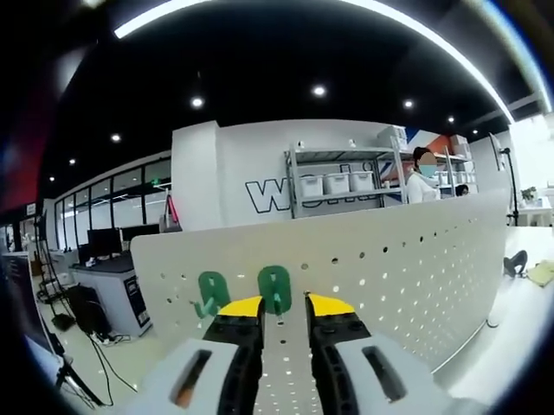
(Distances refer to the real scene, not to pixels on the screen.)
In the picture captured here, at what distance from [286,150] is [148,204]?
2835 millimetres

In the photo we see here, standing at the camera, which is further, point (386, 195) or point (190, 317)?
point (386, 195)

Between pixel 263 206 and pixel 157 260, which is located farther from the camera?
pixel 263 206

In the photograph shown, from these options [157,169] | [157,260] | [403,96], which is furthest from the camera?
[157,169]

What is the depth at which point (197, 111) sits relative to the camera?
96.91 inches

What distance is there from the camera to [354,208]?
2676 mm

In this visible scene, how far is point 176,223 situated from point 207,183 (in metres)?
0.69

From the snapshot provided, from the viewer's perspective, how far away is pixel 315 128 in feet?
8.79

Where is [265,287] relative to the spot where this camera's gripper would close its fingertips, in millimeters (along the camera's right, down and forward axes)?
(-11, 11, 15)

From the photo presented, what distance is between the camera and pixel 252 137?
8.507ft

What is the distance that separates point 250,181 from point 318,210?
107.1 centimetres

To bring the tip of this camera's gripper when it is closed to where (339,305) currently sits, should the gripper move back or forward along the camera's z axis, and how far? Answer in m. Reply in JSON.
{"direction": "back", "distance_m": 0.036}

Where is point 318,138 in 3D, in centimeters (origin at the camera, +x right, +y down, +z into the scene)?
(58.0, -114.2, 267.5)

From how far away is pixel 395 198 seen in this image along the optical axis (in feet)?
8.89

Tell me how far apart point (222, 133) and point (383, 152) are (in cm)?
242.2

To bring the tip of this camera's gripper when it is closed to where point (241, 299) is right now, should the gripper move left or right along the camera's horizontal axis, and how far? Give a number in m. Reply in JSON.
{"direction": "left", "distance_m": 0.032}

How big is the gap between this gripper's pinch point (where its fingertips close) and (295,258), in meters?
0.03

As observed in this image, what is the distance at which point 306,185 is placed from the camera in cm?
206.1

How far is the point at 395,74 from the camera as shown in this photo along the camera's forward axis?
1794mm

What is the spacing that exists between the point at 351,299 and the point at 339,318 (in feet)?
0.27

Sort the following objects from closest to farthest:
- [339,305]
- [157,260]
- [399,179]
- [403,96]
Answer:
[339,305] → [157,260] → [399,179] → [403,96]

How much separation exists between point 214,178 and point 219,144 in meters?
0.58

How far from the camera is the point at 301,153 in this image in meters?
2.06

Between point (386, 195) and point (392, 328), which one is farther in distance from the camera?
point (386, 195)

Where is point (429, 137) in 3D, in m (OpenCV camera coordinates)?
(3.327, -1.659, 2.859)

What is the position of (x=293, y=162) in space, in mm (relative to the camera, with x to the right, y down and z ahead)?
(129, -537, 1939)

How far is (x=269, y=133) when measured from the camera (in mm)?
2616
